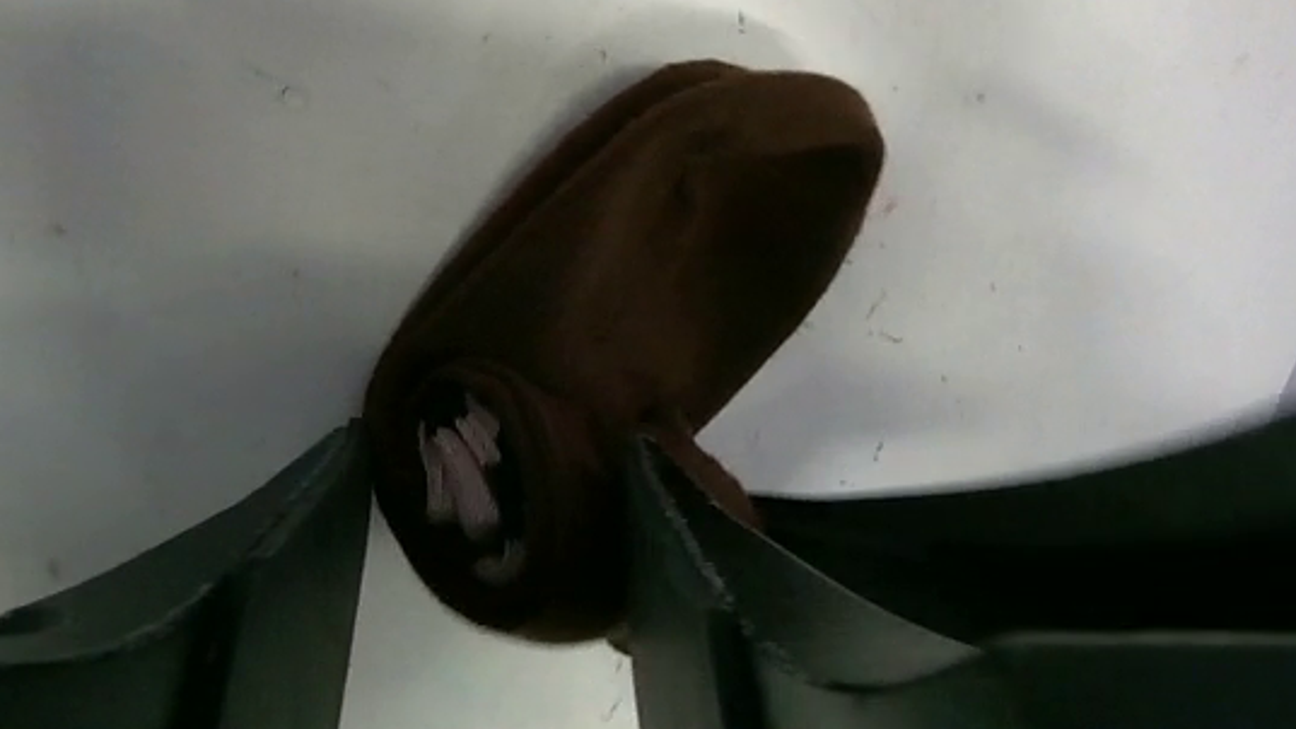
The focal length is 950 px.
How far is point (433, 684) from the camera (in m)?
0.196
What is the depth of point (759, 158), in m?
0.176
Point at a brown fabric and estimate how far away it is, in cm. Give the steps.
Location: (640, 273)
Edge pixels: (497, 628), (703, 60)
Apparent size = √((703 - 497)² + (628 - 60)²) = 604 px
Physical size ≈ 10.8 cm
Distance = focal length × physical size / apparent size = 950 × 10.8 / 604 = 17.0 cm
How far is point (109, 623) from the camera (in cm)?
7.3
